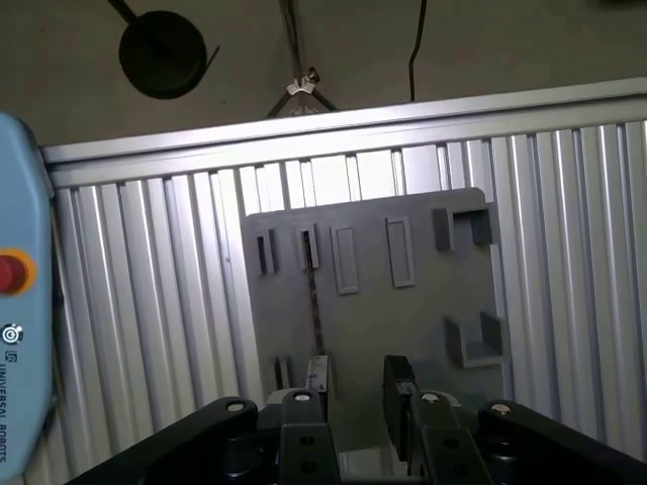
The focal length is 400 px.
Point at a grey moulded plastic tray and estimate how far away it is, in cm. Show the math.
Position in the image: (400, 265)
Edge pixels: (257, 337), (494, 308)
Apparent size = sqrt((494 - 257)^2 + (337 - 308)^2) = 239 px
Real size ≈ 20.5 cm
Distance from the camera = focal length * real size / apparent size = 400 * 20.5 / 239 = 34.3 cm
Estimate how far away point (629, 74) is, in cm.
114.7
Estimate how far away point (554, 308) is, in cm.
35.2
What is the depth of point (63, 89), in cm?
111.7
